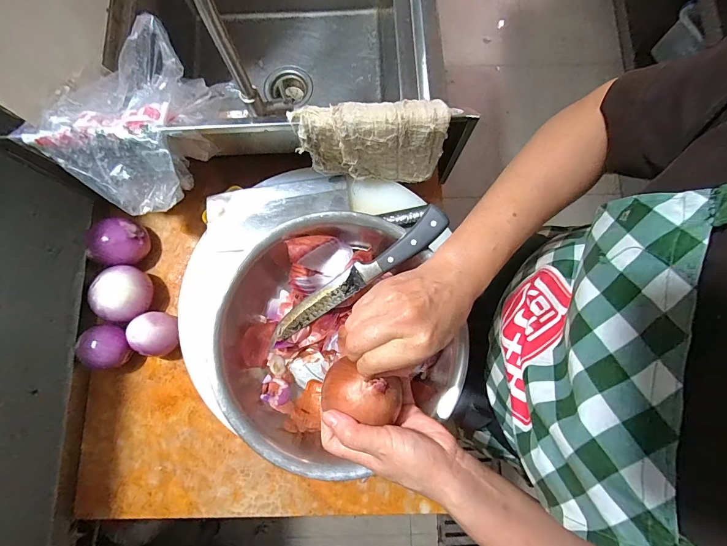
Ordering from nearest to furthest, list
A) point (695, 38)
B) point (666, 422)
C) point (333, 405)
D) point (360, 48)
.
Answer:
point (666, 422) < point (333, 405) < point (360, 48) < point (695, 38)

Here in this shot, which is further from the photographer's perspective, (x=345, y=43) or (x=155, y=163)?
(x=345, y=43)

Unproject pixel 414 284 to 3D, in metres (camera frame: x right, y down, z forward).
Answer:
(0.039, 0.009, 0.279)

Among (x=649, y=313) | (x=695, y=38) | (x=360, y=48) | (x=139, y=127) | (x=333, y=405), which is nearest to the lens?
(x=649, y=313)

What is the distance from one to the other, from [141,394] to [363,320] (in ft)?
1.574

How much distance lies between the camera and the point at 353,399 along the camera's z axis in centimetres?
29.8

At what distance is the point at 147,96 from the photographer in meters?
0.445

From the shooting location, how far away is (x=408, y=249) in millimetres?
413

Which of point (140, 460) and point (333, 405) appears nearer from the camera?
point (333, 405)

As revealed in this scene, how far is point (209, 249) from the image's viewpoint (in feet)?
1.692

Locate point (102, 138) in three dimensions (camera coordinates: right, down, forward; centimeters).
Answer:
(-29.5, -15.1, 40.5)

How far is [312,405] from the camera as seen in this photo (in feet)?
1.540

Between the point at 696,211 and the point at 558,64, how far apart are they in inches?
66.46

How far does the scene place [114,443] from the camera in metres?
0.551

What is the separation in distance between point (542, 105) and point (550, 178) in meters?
1.494

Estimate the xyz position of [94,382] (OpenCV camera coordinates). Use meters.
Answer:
(-0.416, 0.169, 0.555)

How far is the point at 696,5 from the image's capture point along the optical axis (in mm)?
1151

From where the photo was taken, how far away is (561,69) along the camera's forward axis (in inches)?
59.84

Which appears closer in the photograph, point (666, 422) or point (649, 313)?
point (666, 422)

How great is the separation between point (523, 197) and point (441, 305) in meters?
0.121

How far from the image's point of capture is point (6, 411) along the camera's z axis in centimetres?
52.6

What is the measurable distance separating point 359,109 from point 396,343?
11.15 inches

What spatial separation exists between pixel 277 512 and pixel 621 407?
51.2cm
